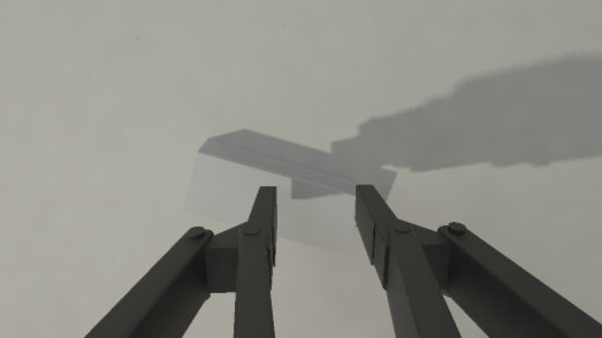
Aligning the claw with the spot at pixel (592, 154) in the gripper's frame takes 5.0 inches right and 0.3 inches up.
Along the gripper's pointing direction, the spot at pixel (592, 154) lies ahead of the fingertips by 1.2 inches.
